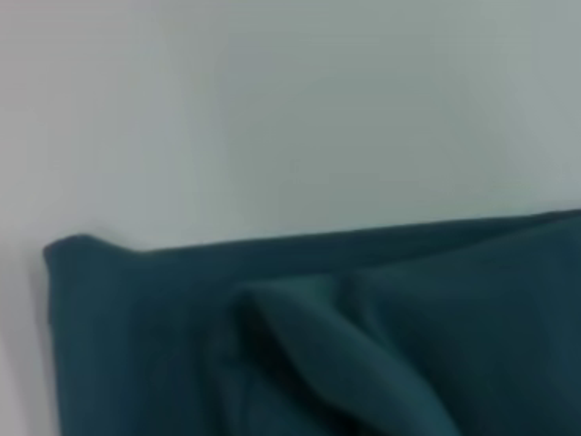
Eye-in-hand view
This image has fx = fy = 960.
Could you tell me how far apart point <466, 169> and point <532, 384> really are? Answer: ~7.7 cm.
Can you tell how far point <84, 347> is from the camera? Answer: ~23.2 cm.
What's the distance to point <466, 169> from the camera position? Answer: ~30.6 cm.
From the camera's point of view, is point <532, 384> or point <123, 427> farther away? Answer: Point <532, 384>.
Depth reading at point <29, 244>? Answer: ~24.6 cm.
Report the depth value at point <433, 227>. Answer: ~28.7 cm.
